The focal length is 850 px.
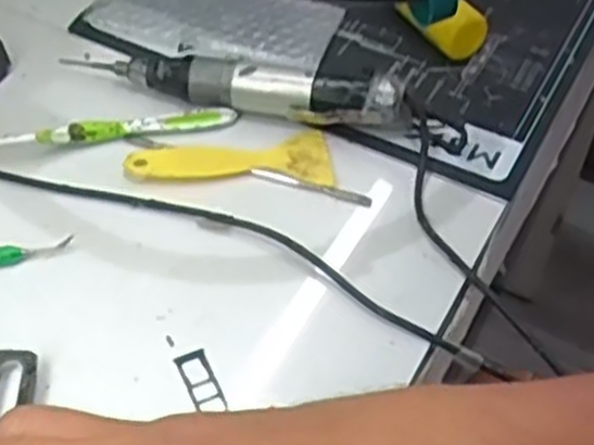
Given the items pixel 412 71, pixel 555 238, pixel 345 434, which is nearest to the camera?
pixel 345 434

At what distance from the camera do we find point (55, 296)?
1.491ft

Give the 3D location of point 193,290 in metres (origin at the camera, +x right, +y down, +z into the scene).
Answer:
(-0.056, 0.037, 0.469)

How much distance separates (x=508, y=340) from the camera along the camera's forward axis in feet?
4.429

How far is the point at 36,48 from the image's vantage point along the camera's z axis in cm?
61.4

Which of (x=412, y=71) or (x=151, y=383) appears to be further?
(x=412, y=71)

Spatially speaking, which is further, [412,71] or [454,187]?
[412,71]

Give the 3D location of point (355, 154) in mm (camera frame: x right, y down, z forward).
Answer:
(38, -44, 551)

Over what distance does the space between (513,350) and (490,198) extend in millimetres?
874

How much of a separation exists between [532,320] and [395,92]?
3.101ft

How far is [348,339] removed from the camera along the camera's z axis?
17.73 inches

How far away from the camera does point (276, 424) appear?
25.3cm

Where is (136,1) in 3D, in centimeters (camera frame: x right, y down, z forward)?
(-11.9, -16.4, 64.1)

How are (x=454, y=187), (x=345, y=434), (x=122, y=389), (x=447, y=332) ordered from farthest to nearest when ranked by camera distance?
(x=454, y=187) > (x=447, y=332) > (x=122, y=389) > (x=345, y=434)

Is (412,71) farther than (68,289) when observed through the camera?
Yes

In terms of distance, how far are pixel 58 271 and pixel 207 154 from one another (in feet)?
0.393

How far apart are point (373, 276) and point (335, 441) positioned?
0.247m

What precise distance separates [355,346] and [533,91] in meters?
0.262

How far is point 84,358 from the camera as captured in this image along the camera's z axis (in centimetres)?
43.3

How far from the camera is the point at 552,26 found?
66.2cm

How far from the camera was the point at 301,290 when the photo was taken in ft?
1.531

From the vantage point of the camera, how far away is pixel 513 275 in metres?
1.374
